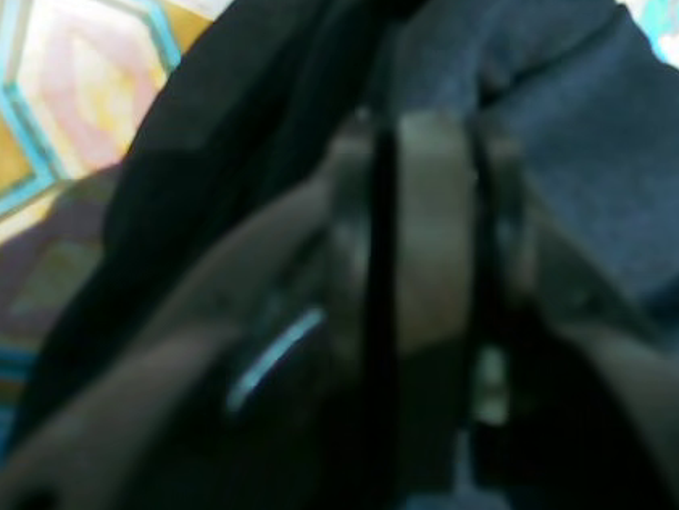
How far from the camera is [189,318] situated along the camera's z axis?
0.089 m

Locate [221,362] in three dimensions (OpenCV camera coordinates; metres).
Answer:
(-0.011, 0.010, 0.084)

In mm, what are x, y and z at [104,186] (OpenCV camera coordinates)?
(-41, -12, 160)

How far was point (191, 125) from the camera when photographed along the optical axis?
157 millimetres

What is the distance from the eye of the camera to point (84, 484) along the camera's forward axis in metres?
0.071

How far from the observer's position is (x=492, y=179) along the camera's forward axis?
0.324 ft

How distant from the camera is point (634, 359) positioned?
0.079 meters

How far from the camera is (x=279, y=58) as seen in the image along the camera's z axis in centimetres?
16.0

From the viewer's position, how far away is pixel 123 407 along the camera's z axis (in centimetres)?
7.8

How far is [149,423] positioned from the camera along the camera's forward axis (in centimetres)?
7.6

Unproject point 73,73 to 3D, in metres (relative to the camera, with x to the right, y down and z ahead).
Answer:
(-0.047, -0.033, 0.161)

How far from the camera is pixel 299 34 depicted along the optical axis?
161 millimetres
